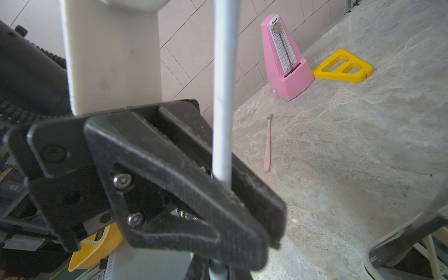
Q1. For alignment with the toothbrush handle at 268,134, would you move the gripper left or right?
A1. right

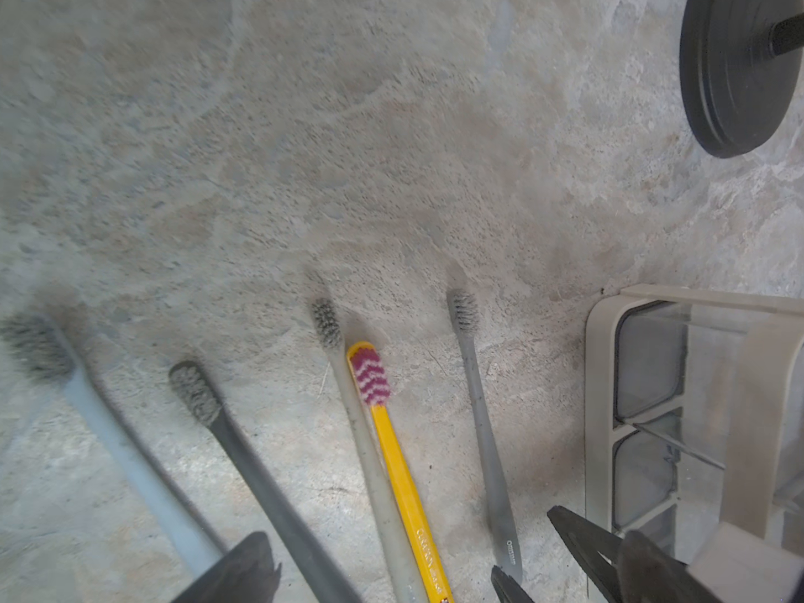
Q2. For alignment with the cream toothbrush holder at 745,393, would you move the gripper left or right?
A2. right

